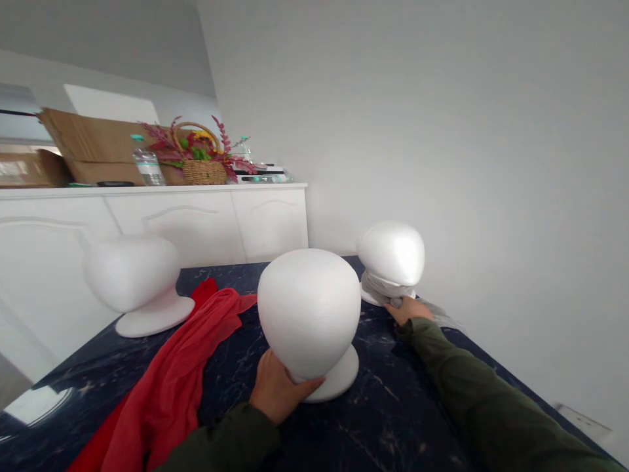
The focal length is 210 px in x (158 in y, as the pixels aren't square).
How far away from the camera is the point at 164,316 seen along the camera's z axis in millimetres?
478

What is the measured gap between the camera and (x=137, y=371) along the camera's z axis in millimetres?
380

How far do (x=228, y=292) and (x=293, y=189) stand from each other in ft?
2.444

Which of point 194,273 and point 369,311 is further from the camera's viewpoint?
point 194,273

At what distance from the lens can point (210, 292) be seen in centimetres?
62.5

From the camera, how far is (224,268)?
85.4 centimetres

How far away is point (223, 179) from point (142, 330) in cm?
70.9

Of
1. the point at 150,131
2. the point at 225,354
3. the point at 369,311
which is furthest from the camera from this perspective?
the point at 150,131

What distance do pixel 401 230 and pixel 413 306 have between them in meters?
0.229

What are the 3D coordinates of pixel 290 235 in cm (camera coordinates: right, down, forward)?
(-13.5, 0.0, 117.1)

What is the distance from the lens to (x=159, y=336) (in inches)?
18.44

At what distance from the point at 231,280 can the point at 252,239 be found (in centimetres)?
36.1

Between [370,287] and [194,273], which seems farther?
[194,273]

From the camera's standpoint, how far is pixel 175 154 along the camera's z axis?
81.2 centimetres

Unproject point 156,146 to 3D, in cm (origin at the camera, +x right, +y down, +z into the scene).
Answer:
(-57.0, -42.5, 78.0)

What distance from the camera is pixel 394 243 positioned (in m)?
0.479

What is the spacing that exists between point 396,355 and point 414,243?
311 millimetres

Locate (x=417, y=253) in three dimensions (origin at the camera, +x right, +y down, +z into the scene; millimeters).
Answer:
(247, 57, 486)

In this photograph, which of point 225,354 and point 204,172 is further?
point 204,172

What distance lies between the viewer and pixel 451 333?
1.432 feet

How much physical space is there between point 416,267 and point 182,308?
605mm

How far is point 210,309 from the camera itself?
498 mm

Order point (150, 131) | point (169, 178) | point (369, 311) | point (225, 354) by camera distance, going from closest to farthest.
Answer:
point (225, 354) < point (369, 311) < point (150, 131) < point (169, 178)
